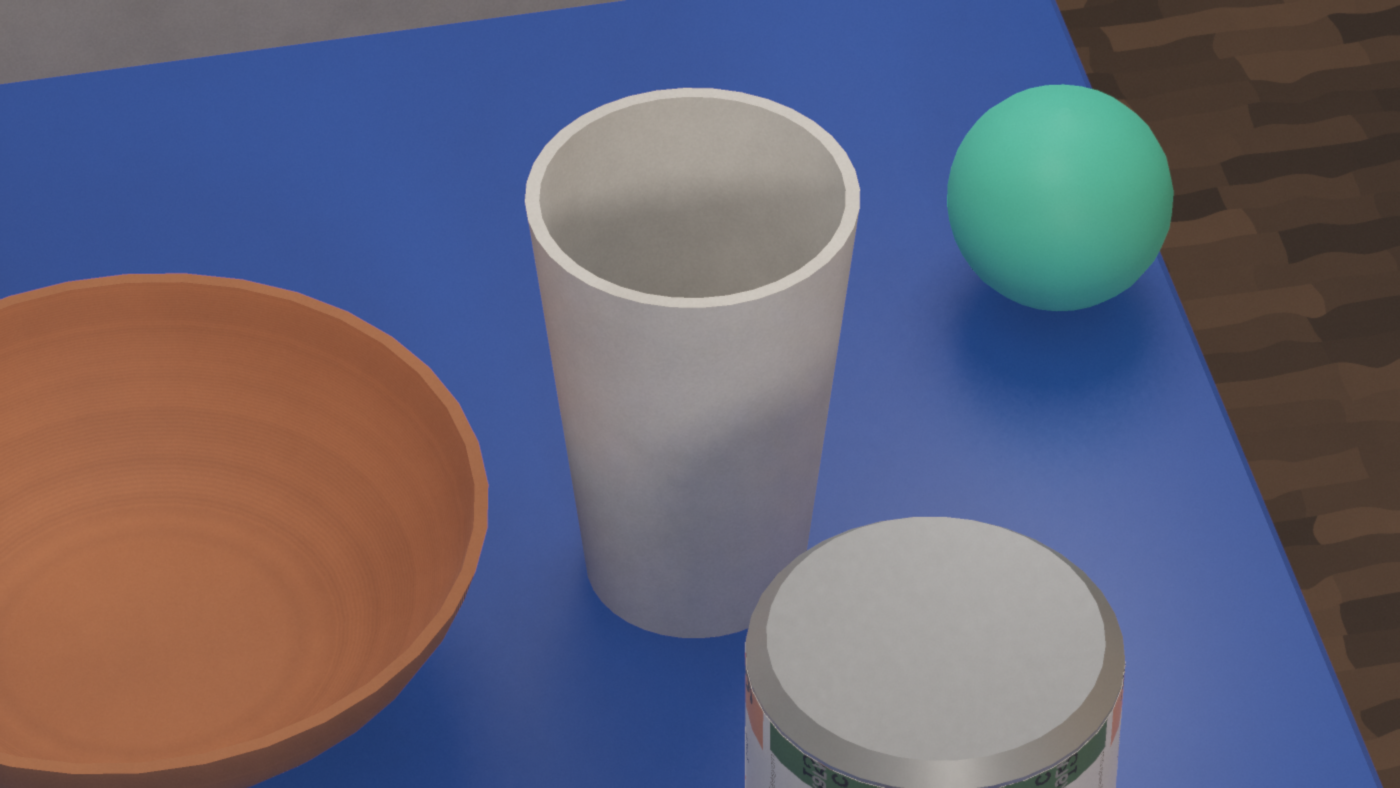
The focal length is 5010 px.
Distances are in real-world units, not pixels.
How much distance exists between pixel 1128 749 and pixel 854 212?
0.449 feet

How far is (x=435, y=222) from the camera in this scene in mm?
1230

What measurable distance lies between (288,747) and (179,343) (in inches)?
5.51

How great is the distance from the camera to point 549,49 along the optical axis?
1.279m

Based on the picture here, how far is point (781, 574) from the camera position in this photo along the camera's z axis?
3.248ft

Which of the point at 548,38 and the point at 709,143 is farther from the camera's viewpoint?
the point at 548,38

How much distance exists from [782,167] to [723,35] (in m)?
0.192

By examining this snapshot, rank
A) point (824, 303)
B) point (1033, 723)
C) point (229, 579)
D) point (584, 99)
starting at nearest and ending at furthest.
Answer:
point (1033, 723), point (824, 303), point (229, 579), point (584, 99)

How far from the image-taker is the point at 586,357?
3.505 ft

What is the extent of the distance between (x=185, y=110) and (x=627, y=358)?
24.1 centimetres

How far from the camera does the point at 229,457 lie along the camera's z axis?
1152 millimetres

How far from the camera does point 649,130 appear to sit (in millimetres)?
1097

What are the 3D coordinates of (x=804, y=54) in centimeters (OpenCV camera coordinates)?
(2.7, -8.7, 127.7)

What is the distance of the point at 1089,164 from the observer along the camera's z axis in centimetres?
116.9

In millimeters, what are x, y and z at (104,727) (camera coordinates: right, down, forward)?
(-131, 73, 1102)

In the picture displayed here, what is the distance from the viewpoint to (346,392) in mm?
1142

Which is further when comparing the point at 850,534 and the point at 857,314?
the point at 857,314
